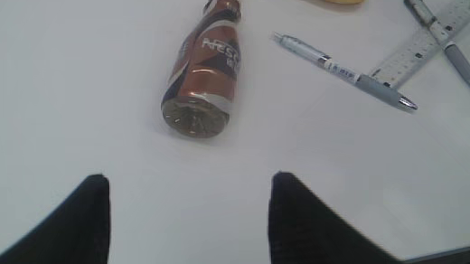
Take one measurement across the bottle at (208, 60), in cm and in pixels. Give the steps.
Real size: about 5.4 cm
Endpoints: (179, 51), (238, 70)
Apparent size = sqrt((238 - 179)^2 + (70 - 51)^2) = 62 px
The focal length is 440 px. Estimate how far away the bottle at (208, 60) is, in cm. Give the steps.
Depth = focal length * real size / apparent size = 440 * 5.4 / 62 = 38.3 cm
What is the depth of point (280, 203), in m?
0.105
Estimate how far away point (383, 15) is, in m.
0.483
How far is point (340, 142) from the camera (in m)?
0.392
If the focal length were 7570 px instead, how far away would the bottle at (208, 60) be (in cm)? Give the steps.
Depth = focal length * real size / apparent size = 7570 * 5.4 / 62 = 659.3 cm
